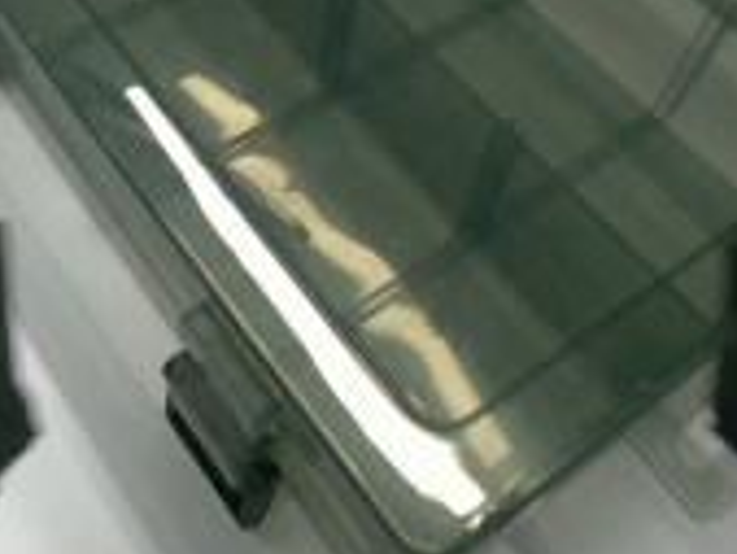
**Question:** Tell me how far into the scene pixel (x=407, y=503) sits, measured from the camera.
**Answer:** 13.2 cm.

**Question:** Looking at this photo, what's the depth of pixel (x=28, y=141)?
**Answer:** 20.7 cm.

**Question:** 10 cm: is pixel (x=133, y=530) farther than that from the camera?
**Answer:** Yes.

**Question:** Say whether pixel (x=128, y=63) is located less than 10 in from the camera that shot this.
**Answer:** Yes.

